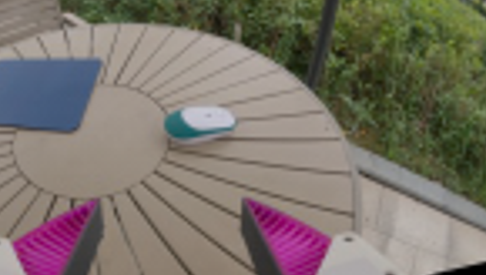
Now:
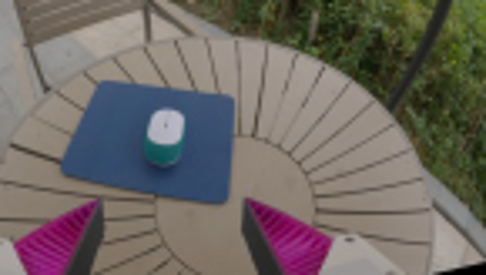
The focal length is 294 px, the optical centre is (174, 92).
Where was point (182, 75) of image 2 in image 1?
[63, 50]
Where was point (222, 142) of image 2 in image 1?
[84, 89]
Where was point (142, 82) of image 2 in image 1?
[29, 57]
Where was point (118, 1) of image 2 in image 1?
[37, 21]
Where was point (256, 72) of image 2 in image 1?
[131, 43]
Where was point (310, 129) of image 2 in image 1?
[175, 76]
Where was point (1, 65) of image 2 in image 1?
out of view
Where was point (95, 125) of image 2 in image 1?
out of view
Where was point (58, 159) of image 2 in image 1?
out of view
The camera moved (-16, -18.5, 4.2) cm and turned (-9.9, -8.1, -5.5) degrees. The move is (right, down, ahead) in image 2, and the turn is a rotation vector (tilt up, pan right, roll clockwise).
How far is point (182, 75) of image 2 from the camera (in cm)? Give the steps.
In image 1: (63, 50)
Lens distortion: too large to triangulate
Depth by eye ≈ 57.5 cm
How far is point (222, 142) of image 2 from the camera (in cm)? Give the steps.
In image 1: (84, 89)
Lens distortion: small
Without the rotation = (84, 89) rotated by (9.9, 8.1, 5.5) degrees = (130, 32)
Disparity in y = 32 - 142 = -110 px
Pixels from centre = 32 - 92 = -60 px
Depth = (focal length * move down - pixels from centre * move ahead) / disparity = (294 * (-18.5) - (-60) * 4.2) / (-110) = (-5439 - (-252)) / (-110) = -5187 / (-110) = 47.2 cm
